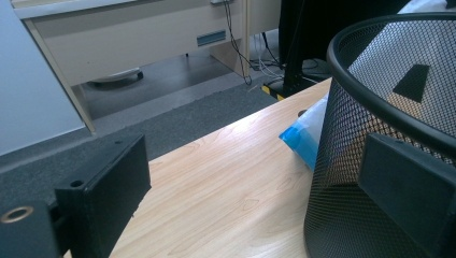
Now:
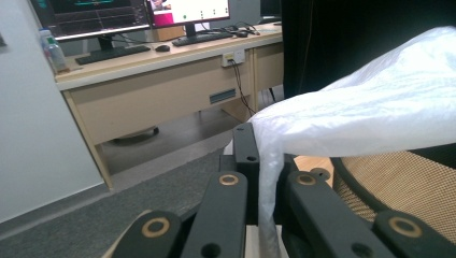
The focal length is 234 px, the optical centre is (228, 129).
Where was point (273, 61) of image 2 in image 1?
[268, 1]
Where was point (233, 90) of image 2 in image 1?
[223, 33]
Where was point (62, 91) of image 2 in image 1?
[24, 21]
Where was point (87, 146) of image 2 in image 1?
[63, 87]
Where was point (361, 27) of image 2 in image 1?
out of view
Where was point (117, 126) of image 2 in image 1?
[95, 66]
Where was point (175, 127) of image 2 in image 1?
[161, 72]
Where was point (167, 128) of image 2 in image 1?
[152, 73]
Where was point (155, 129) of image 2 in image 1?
[139, 74]
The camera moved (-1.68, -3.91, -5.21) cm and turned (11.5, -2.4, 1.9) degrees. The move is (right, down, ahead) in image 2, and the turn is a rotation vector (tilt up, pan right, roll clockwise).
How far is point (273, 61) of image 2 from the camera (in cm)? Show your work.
In image 1: (268, 1)
Lens distortion: small
With the camera's turn undone = (268, 1) rotated by (-11.5, 2.4, -1.9) degrees = (271, 55)
Shift in y = 55 - 61 = -6 px, too small to triangulate
Estimated depth ≈ 178.4 cm
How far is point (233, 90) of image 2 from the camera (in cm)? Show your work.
In image 1: (223, 33)
Lens distortion: small
With the camera's turn undone = (223, 33) rotated by (-11.5, 2.4, -1.9) degrees = (231, 84)
Shift in y = 84 - 90 = -6 px, too small to triangulate
Estimated depth ≈ 171.5 cm
